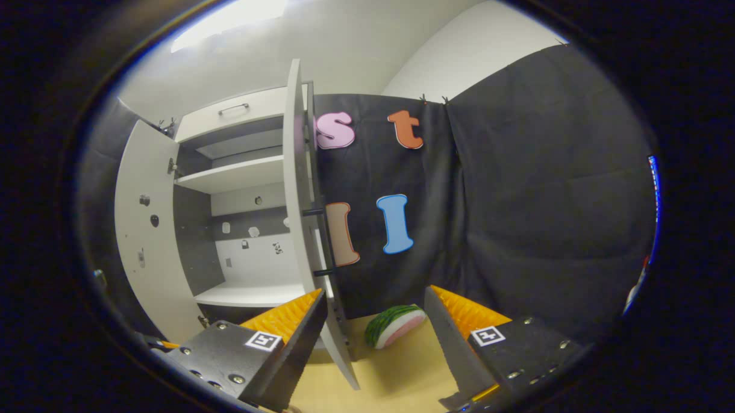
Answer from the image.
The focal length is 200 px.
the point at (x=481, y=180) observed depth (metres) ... 0.920
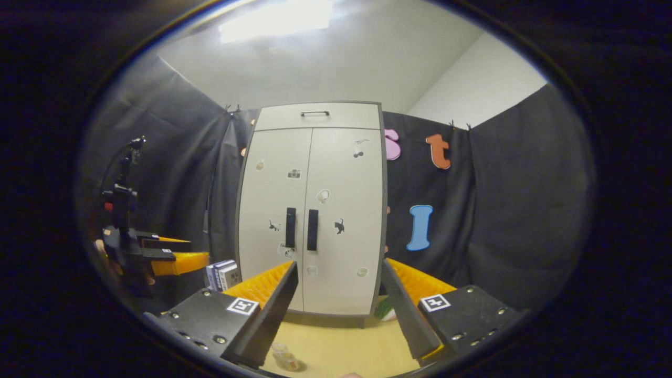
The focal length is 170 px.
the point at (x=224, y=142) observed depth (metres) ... 0.972
